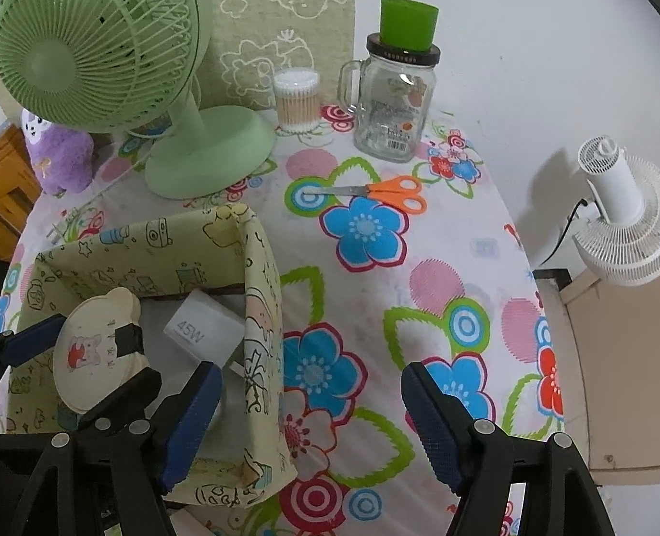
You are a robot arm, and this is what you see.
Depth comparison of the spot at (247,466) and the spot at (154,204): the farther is the spot at (154,204).
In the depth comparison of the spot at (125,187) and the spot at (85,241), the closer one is the spot at (85,241).
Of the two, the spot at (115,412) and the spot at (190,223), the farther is the spot at (190,223).
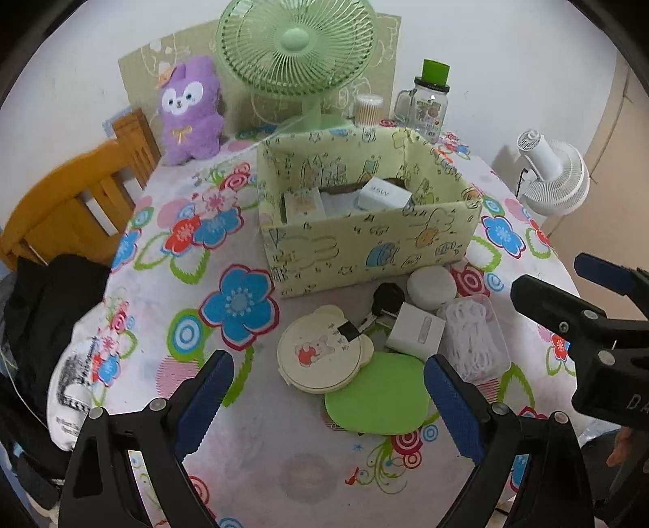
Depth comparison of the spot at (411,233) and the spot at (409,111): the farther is the spot at (409,111).
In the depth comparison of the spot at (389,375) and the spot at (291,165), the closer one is the spot at (389,375).
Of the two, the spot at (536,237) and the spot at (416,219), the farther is the spot at (536,237).
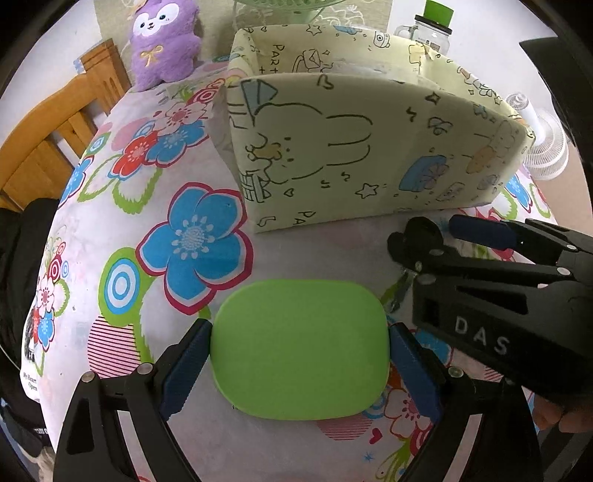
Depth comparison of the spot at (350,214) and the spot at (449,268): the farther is the spot at (350,214).
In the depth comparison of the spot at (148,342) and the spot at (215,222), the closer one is the spot at (148,342).
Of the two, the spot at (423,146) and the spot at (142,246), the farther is the spot at (142,246).
